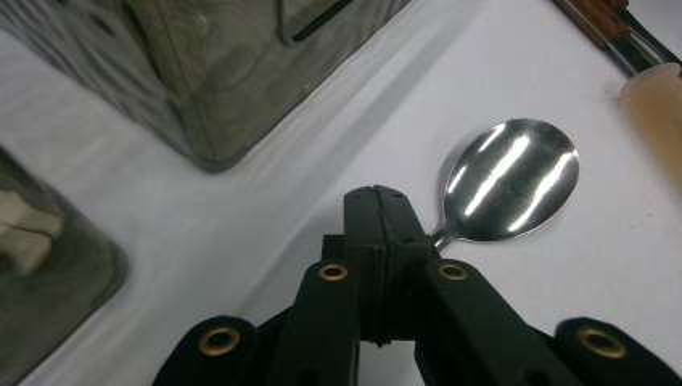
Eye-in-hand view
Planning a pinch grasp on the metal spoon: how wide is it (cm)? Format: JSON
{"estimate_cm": 4.3}

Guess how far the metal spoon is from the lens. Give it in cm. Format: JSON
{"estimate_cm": 11.4}

